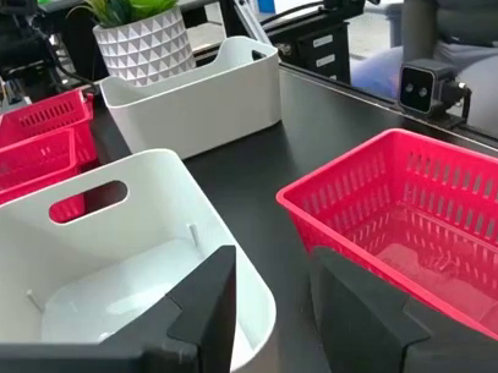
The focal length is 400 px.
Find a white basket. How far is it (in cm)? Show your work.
Position in the image: (195, 110)
Edges: (118, 127), (276, 75)
Size in the image = sqrt((276 - 118)^2 + (127 - 75)^2) = 166 px
Real size ≈ 20.8 cm
Distance = focal length * real size / size in the image = 400 * 20.8 / 166 = 50.1 cm
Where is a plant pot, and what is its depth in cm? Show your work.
Position in the image: (143, 47)
Edges: (104, 59), (188, 39)
Size in the image = sqrt((188 - 104)^2 + (59 - 39)^2) = 86 px
Real size ≈ 13.1 cm
Distance = focal length * real size / size in the image = 400 * 13.1 / 86 = 60.9 cm
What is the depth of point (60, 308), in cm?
32.4
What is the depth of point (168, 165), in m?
0.331
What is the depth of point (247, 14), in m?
0.658
